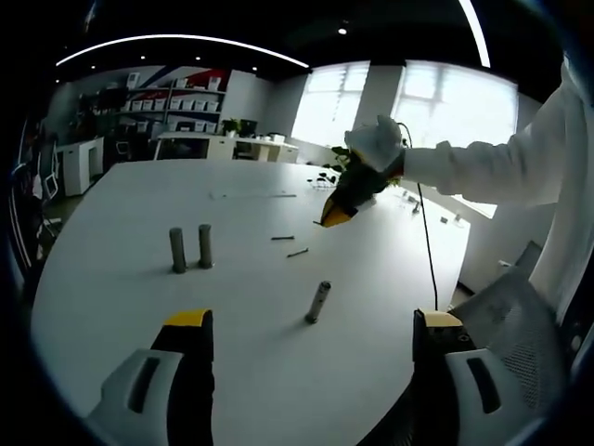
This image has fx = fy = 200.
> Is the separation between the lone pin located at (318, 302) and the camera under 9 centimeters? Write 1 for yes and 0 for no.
0
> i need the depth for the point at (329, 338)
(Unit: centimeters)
~21.5 centimeters
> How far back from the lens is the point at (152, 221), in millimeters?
~318 millimeters
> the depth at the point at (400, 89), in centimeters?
~212.2 centimeters
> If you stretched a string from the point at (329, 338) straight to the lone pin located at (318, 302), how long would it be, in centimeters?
~5.2 centimeters
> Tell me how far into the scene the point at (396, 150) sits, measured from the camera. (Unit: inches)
~9.1 inches
